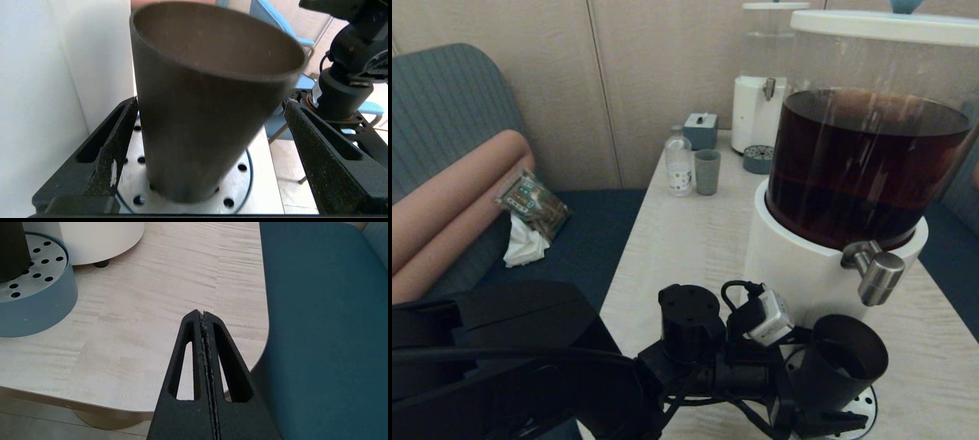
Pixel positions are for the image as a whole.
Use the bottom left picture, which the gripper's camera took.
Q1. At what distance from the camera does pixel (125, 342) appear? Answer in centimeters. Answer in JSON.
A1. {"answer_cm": 27.6}

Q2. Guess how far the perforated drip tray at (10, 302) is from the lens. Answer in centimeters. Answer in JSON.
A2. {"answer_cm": 23.0}

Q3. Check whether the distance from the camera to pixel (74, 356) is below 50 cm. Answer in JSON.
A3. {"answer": true}

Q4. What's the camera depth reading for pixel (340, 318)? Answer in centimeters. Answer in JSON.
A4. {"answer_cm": 76.9}

